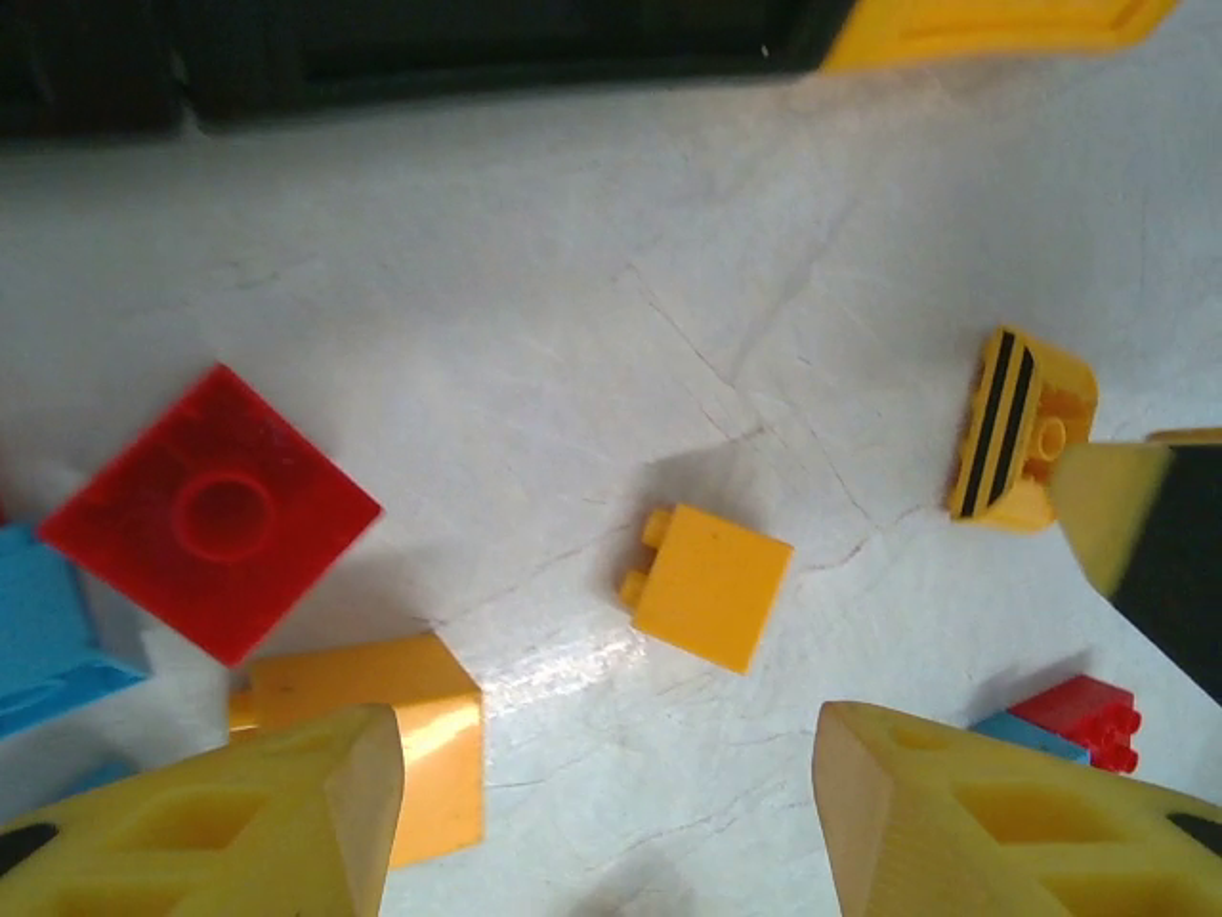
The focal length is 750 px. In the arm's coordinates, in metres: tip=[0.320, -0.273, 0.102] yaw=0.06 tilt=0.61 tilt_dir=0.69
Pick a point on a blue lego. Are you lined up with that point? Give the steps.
Blue lego: pixel (58, 669)
Where the gripper would land if it went straight down: (418, 587)
Gap right in the picture: about -0.061 m
Gap up in the picture: about 0.006 m (measured parallel to the ground, though from here the point appears below the landing spot)
Picture right, in the arm's axes = (cos(yaw), sin(yaw)) = (cos(0.06), sin(0.06)) = (0.998, 0.060)
Picture up, in the arm's axes = (-sin(yaw), cos(yaw)) = (-0.060, 0.998)
Move = gap right * picture right + gap up * picture up = -0.061 * (0.998, 0.060) + 0.006 * (-0.060, 0.998) = (-0.061, 0.002) m
Goal = tip + move = (0.320, -0.273) + (-0.061, 0.002) = (0.259, -0.271) m
Distance to move = sqrt((-0.061)^2 + 0.002^2) = 0.061 m
Lined up (within 0.02 m)? 0.061 >= 0.02, so no
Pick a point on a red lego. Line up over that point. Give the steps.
Red lego: pixel (222, 514)
Where the gripper would land if it went straight down: (418, 587)
Gap right in the picture: about -0.039 m
Gap up in the picture: about 0.026 m
Picture right, in the arm's axes = (cos(yaw), sin(yaw)) = (cos(0.06), sin(0.06)) = (0.998, 0.060)
Picture up, in the arm's axes = (-sin(yaw), cos(yaw)) = (-0.060, 0.998)
Move = gap right * picture right + gap up * picture up = -0.039 * (0.998, 0.060) + 0.026 * (-0.060, 0.998) = (-0.040, 0.024) m
Goal = tip + move = (0.320, -0.273) + (-0.040, 0.024) = (0.280, -0.249) m
Distance to move = sqrt((-0.040)^2 + 0.024^2) = 0.047 m
Lined up before moving (within 0.02 m)? 0.047 >= 0.02, so no
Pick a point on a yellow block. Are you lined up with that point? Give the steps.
Yellow block: pixel (707, 593)
Where the gripper would land if it went straight down: (418, 587)
Gap right in the picture: about 0.060 m
Gap up in the picture: about -0.004 m
Picture right, in the arm's axes = (cos(yaw), sin(yaw)) = (cos(0.06), sin(0.06)) = (0.998, 0.060)
Picture up, in the arm's axes = (-sin(yaw), cos(yaw)) = (-0.060, 0.998)
Move = gap right * picture right + gap up * picture up = 0.060 * (0.998, 0.060) + (-0.004) * (-0.060, 0.998) = (0.060, 0.000) m
Goal = tip + move = (0.320, -0.273) + (0.060, 0.000) = (0.380, -0.273) m
Distance to move = sqrt(0.060^2 + 0.000^2) = 0.060 m
Lined up (within 0.02 m)? 0.060 >= 0.02, so no
